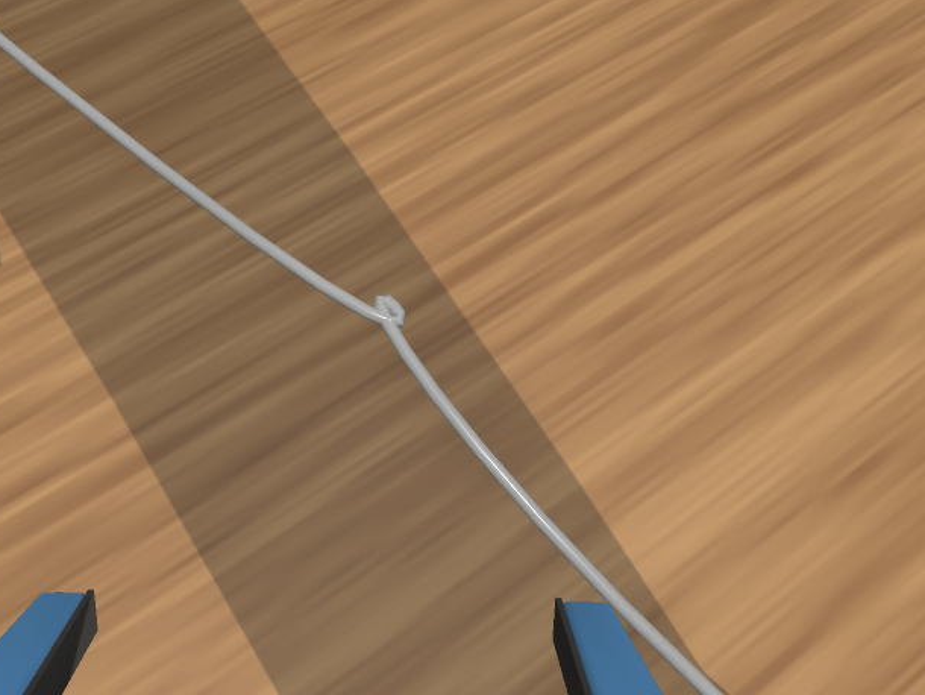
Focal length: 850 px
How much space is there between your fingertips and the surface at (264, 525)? Estimated at 0.061 metres.
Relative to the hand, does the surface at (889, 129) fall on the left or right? The surface at (889, 129)? right.
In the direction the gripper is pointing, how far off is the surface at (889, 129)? That'd be 0.132 metres.
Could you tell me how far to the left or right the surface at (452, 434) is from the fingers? It's 0.023 metres right.
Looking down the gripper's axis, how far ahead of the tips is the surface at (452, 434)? About 0.071 metres.
